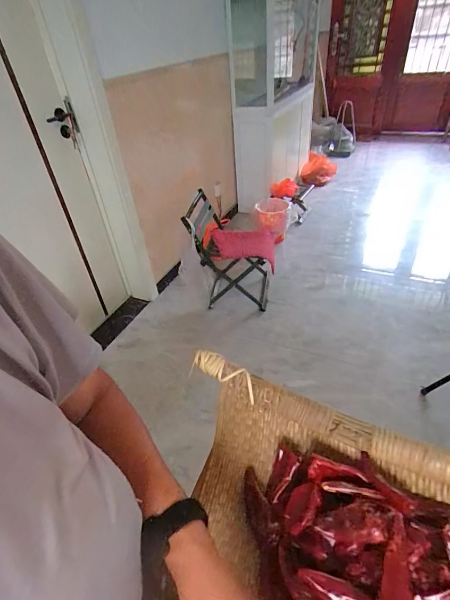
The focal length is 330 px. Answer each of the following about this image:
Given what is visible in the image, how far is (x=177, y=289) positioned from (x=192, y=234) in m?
0.45

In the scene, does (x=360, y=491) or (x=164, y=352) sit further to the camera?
(x=164, y=352)

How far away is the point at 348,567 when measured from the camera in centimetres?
35.8

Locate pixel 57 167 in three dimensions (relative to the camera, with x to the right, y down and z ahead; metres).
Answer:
(-0.726, -0.576, 1.448)

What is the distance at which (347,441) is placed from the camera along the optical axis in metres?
0.46

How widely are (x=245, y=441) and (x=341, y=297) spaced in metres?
1.59

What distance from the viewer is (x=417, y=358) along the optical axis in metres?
1.56

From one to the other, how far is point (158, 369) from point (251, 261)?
0.80 meters

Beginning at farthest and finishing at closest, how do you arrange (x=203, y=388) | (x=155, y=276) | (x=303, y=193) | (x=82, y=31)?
(x=303, y=193)
(x=155, y=276)
(x=203, y=388)
(x=82, y=31)

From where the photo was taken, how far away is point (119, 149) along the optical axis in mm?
1478

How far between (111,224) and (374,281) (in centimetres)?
158.2

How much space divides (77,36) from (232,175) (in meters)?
1.25

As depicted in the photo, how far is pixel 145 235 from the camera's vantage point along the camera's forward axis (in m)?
1.80

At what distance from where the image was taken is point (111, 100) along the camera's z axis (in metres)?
1.44

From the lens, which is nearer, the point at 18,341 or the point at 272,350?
the point at 18,341

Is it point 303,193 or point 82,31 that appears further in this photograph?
point 303,193

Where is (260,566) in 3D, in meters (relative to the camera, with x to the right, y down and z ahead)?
(0.042, 0.315, 0.394)

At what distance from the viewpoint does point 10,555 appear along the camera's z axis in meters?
0.16

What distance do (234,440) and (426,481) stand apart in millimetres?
249

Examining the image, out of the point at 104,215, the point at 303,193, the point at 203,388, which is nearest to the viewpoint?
the point at 203,388

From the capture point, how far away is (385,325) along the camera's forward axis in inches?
69.75

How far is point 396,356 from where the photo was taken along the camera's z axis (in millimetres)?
1586

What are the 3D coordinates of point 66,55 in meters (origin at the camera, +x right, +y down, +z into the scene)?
(-0.558, -0.859, 1.173)
